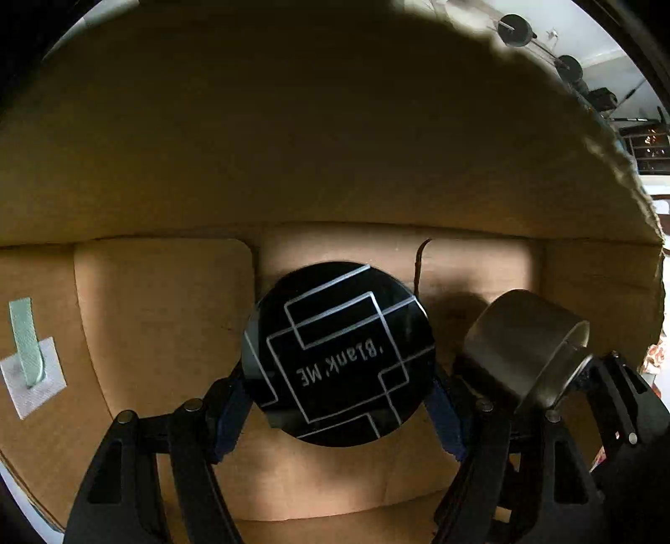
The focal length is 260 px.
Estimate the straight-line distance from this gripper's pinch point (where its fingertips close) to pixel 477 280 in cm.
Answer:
9.1

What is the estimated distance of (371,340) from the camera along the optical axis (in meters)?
0.091

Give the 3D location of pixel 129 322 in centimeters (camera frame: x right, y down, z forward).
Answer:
(-10.6, 1.9, 9.9)

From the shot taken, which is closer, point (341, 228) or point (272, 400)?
point (272, 400)

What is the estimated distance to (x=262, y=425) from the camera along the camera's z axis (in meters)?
0.124

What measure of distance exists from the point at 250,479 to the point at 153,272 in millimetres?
142

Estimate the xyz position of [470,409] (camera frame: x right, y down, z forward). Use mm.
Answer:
(45, 42, 71)

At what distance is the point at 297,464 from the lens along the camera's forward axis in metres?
0.133

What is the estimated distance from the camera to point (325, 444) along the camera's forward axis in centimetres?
9.2

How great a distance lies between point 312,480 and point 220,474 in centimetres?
6.3

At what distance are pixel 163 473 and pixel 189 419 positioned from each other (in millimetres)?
133

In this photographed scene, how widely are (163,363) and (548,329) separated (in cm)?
18.5

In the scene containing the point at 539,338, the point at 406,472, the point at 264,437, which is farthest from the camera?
the point at 406,472

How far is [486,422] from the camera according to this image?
6.3 centimetres

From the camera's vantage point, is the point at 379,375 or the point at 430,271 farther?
the point at 430,271

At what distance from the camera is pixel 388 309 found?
0.092 metres

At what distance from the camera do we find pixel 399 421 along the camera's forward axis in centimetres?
9.3

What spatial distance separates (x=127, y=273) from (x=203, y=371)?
6.3 centimetres

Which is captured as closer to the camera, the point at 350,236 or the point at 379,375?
the point at 379,375

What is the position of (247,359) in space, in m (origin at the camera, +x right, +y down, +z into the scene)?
(-0.033, 0.028, 0.090)

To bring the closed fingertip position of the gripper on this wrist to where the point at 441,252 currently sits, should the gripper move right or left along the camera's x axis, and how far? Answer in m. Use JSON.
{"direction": "right", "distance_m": 0.057}

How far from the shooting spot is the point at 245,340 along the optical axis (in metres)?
0.090

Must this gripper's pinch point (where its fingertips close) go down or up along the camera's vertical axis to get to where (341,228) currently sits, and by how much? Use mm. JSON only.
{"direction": "up", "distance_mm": 61}

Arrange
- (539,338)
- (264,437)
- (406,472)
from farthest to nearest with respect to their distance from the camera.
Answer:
(406,472), (264,437), (539,338)

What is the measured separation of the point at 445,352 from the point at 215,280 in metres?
0.131

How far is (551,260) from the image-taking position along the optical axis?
0.138m

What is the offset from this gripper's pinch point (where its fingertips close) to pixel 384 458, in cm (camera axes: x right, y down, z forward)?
(3.3, 8.6, 1.6)
